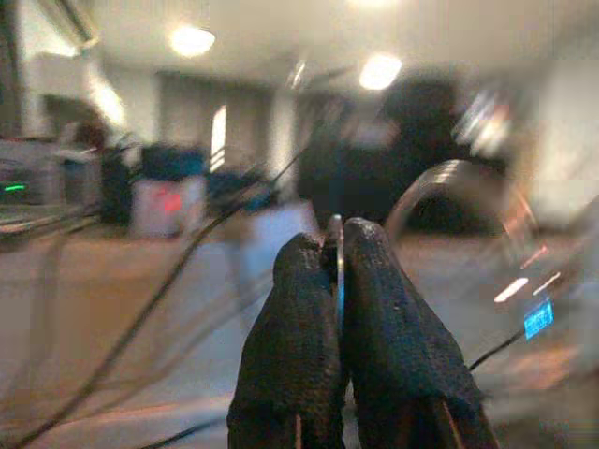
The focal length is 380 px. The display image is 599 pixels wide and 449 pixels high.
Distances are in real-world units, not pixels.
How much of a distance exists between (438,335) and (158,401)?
45.1 cm

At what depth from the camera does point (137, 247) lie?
393 millimetres

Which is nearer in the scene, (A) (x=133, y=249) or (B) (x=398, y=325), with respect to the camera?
(B) (x=398, y=325)

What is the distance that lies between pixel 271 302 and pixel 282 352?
0.012 meters

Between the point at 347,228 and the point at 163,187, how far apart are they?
393mm

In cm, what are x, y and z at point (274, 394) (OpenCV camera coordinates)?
(-0.4, 2.5, 5.6)

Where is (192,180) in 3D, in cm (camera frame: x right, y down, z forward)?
(-13.3, -5.9, 45.3)

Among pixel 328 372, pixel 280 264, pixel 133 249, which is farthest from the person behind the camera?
pixel 133 249

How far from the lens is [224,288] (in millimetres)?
431

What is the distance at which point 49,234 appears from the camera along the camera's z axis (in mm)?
373

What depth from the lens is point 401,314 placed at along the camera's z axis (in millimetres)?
65

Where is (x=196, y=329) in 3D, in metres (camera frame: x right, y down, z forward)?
(-0.123, 0.115, 0.432)

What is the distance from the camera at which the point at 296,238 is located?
0.293 feet

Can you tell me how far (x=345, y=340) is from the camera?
72 mm

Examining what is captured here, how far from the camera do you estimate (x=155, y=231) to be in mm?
427

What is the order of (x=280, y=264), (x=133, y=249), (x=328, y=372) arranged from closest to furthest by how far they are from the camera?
(x=328, y=372) → (x=280, y=264) → (x=133, y=249)

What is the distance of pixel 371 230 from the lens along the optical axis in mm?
86

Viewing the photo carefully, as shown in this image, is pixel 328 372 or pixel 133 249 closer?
pixel 328 372

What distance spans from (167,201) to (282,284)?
0.396 m

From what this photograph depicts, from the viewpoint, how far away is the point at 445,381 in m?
0.057

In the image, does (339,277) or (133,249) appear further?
(133,249)

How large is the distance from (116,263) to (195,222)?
3.53 inches

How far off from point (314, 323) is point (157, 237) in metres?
0.393
